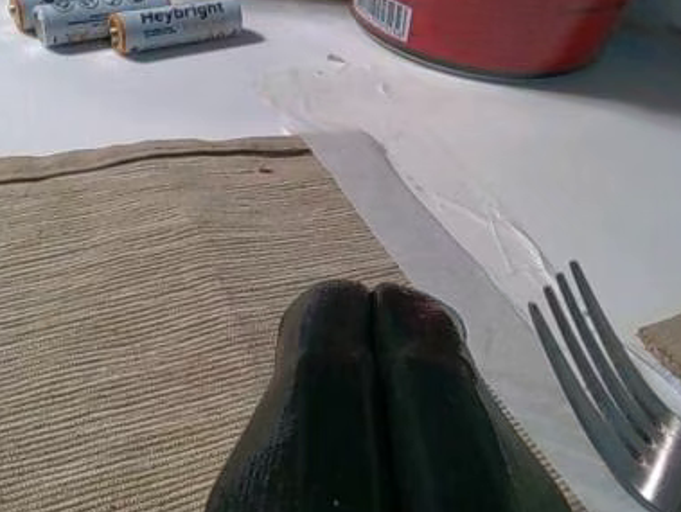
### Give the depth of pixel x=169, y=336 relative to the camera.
151 mm

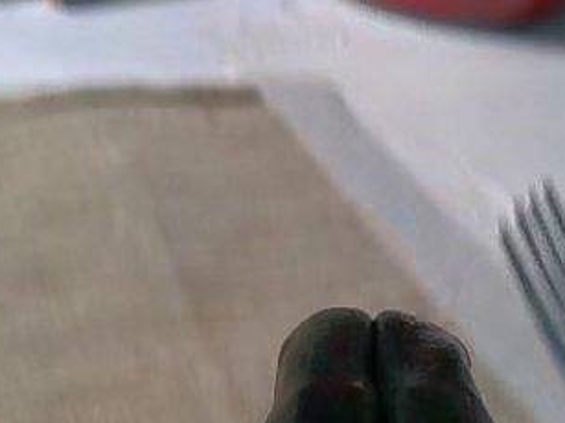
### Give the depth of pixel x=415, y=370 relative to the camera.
78 mm

